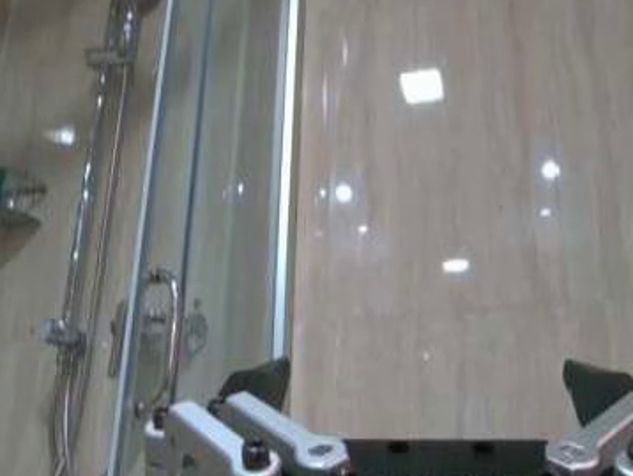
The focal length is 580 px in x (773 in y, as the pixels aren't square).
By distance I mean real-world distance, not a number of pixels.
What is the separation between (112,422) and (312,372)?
444 mm

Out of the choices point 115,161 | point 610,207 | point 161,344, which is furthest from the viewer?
point 115,161

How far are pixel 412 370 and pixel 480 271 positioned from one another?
212 mm

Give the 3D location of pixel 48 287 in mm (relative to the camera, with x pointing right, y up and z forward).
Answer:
(-639, -86, 1495)

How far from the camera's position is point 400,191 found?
1294mm

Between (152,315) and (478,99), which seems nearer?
(152,315)

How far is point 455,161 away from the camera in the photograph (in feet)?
4.17

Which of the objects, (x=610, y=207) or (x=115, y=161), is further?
(x=115, y=161)

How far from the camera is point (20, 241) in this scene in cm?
154.9

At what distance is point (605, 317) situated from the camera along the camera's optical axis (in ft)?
3.64

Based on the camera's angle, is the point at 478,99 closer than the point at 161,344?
No

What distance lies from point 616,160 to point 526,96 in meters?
0.23

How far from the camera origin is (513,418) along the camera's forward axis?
3.669ft

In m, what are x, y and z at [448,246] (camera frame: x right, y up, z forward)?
(0.287, -0.015, 1.236)

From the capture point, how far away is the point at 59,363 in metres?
1.43

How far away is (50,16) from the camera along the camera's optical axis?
67.34 inches

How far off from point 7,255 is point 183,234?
2.681 ft

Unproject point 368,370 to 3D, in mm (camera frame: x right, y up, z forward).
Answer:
(112, -209, 1223)

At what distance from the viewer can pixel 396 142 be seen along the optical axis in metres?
1.32

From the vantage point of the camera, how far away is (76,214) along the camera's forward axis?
1.52m

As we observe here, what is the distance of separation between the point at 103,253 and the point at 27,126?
39.3cm

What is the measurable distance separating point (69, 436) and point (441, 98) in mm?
1003

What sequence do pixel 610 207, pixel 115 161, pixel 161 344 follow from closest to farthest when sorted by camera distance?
pixel 161 344 < pixel 610 207 < pixel 115 161
